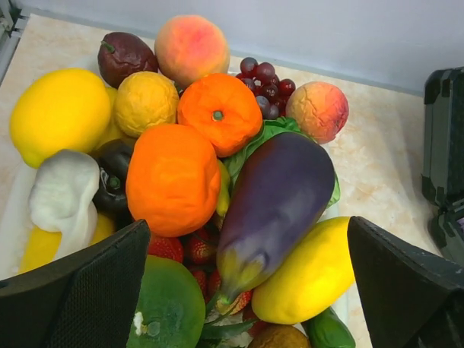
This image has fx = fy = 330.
Look at the eggplant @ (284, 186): is the peach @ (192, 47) to its left or its right in the photo?
A) left
B) right

A

Horizontally in the image, is the eggplant on the left or the right of the yellow fruit @ (60, 117)?
A) left
B) right

B

From what you can see on screen, is the yellow fruit @ (60, 117) up or down from the peach?
A) down
B) up

A

Regarding the picture, is the eggplant down or up from the yellow fruit @ (60, 117)?
A) down
B) up

A

